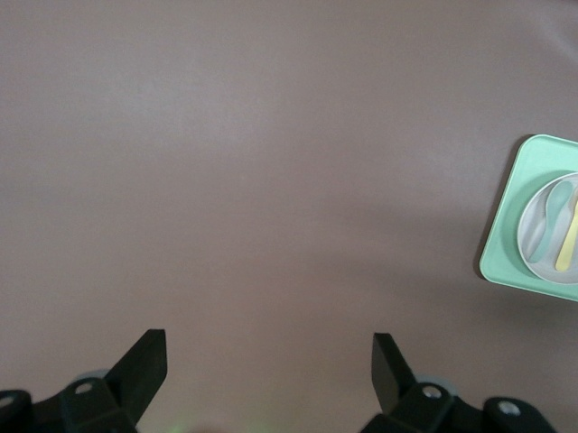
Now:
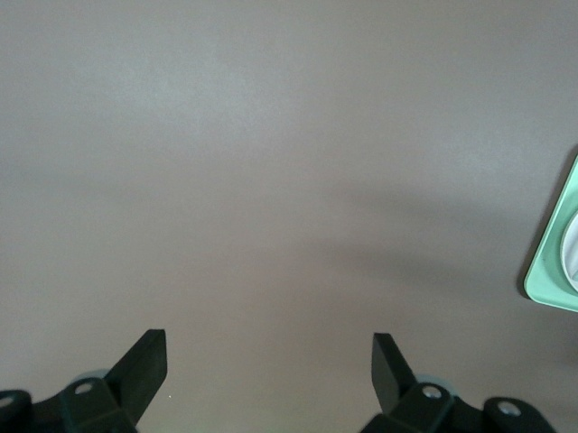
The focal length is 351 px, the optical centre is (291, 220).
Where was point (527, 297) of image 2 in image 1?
[483, 277]
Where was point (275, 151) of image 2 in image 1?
[252, 146]
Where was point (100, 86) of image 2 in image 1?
[89, 87]
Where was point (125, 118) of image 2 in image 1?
[113, 117]
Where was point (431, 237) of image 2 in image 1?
[395, 224]
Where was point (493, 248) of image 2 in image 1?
[451, 233]
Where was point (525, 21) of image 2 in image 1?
[468, 32]
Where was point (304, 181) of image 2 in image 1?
[279, 174]
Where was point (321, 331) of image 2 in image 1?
[297, 315]
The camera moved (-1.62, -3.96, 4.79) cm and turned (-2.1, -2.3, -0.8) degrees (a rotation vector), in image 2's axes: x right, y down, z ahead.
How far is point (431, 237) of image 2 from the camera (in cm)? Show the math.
Match in image 1: (395, 224)
Lens distortion: small
Without the rotation = (395, 224) rotated by (2.1, 2.3, 0.8) degrees = (411, 213)
Shift in y = 213 - 237 = -24 px
Pixels from centre = 213 - 220 = -7 px
Depth = (focal length * move down - pixels from centre * move ahead) / shift = (351 * (-3.96) - (-7) * 4.79) / (-24) = (-1389.96 - (-33.53)) / (-24) = -1356.43 / (-24) = 56.5 cm
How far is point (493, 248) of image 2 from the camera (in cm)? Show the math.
Match in image 1: (451, 233)
Lens distortion: small
Without the rotation = (451, 233) rotated by (2.1, 2.3, 0.8) degrees = (468, 223)
Shift in x = 468 - 493 = -25 px
Pixels from centre = 468 - 291 = 177 px
Depth = (focal length * move right - pixels from centre * move ahead) / shift = (351 * (-1.62) - 177 * 4.79) / (-25) = (-568.62 - 847.83) / (-25) = -1416.45 / (-25) = 56.7 cm
